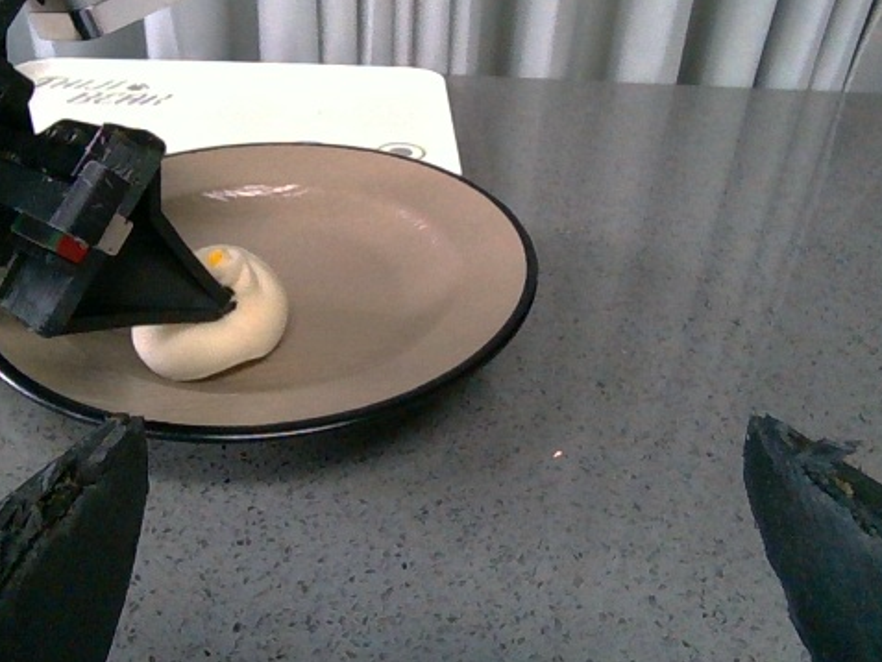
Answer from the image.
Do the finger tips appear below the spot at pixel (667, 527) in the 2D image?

no

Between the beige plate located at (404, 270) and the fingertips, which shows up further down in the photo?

the fingertips

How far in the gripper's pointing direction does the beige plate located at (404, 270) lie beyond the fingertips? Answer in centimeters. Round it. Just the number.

22

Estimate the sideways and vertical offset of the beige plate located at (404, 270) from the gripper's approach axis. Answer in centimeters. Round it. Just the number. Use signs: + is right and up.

(1, -10)

